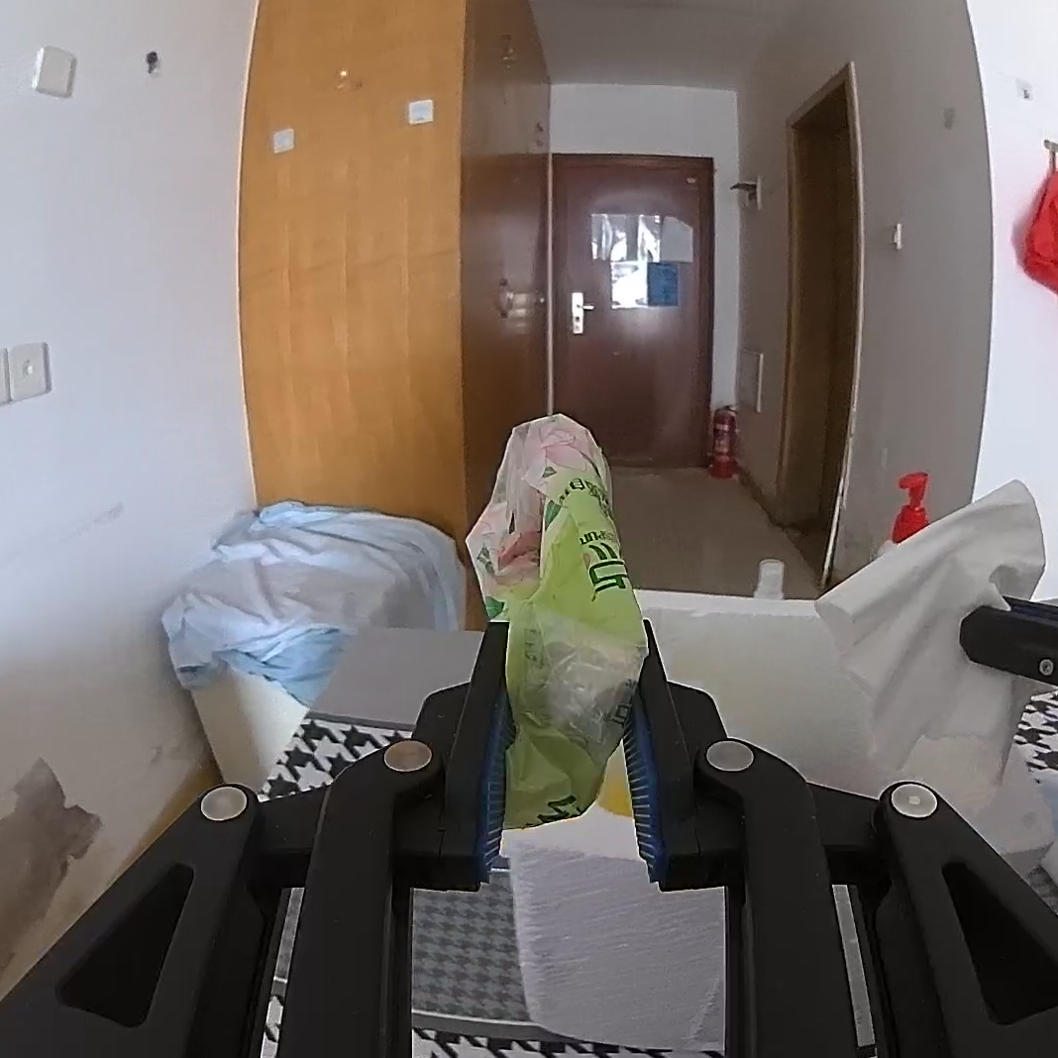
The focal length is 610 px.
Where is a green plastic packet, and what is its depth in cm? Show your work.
Pixel: (547, 545)
Opposite edges: (508, 625), (638, 608)
Span in the image = √((638 − 508)² + (625 − 608)²) = 131 px
True span ≈ 2.2 cm
Depth = focal length × true span / span in the image = 610 × 2.2 / 131 = 10.2 cm
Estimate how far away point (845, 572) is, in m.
2.08
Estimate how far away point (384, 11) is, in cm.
111.9
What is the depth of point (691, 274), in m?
3.65
